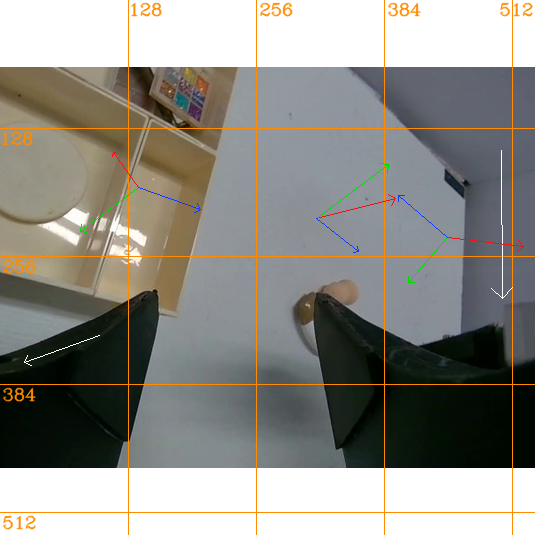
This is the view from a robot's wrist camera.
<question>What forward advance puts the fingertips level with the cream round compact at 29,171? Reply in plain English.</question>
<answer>For the fingertips to be even with the cream round compact at 29,171, the arm must advance 7 in.</answer>
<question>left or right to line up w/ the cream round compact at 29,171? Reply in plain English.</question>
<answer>To line up with the cream round compact at 29,171, the gripper must shift left.</answer>
